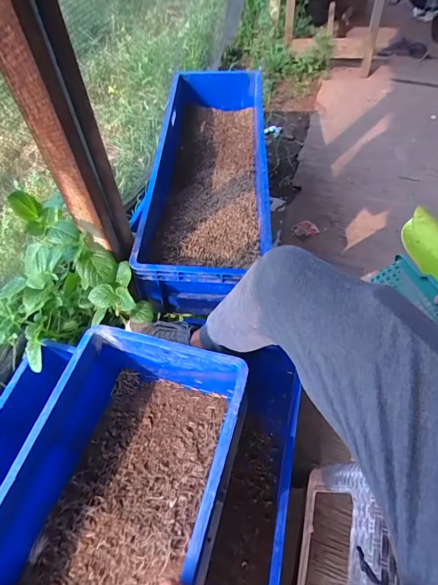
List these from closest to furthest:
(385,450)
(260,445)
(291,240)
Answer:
(385,450), (260,445), (291,240)

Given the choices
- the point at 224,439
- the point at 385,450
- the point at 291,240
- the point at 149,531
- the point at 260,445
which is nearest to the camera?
the point at 385,450

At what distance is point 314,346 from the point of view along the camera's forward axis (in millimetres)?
417

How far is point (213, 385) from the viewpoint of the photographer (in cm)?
76.4

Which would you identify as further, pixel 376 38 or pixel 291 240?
pixel 376 38

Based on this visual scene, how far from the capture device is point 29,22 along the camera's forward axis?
1.524ft

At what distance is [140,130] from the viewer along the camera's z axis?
158.2cm

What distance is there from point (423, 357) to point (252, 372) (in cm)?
63.6

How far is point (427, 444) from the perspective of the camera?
0.350 m

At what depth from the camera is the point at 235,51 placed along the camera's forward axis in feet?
7.142

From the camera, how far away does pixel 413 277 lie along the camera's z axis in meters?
0.604

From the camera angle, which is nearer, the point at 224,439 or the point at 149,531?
the point at 224,439

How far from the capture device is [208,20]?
7.009 ft

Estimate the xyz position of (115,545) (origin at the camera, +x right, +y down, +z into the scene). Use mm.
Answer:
(-185, 451, 618)

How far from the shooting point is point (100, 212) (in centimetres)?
72.4

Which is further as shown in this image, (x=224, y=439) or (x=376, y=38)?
(x=376, y=38)

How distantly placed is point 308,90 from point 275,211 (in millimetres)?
1109

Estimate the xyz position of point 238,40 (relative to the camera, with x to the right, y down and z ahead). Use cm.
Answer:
(12.9, -166.9, 229.2)

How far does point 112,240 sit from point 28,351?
0.350m

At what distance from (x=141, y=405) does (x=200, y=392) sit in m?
0.135

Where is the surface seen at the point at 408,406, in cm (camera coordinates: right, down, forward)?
(19.6, 11.8, 35.7)

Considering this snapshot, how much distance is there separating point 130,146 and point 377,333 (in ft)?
4.658

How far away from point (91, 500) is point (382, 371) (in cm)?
59.9
